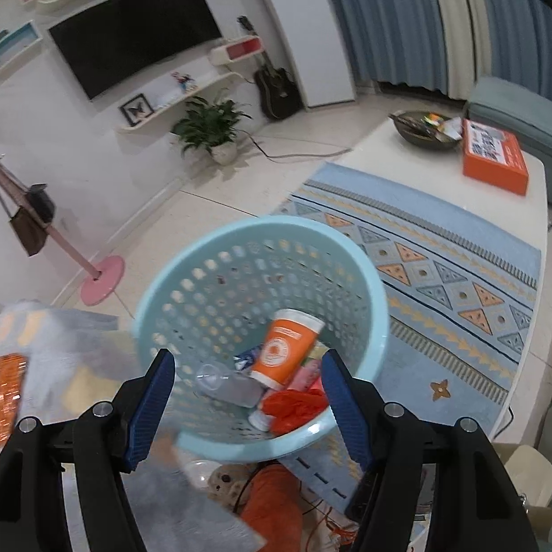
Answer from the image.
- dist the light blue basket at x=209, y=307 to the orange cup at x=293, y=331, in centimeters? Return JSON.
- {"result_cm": 12}
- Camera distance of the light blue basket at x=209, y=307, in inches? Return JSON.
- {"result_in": 15}
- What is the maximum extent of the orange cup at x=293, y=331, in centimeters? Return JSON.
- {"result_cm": 12}
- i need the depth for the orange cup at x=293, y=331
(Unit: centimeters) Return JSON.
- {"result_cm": 38}
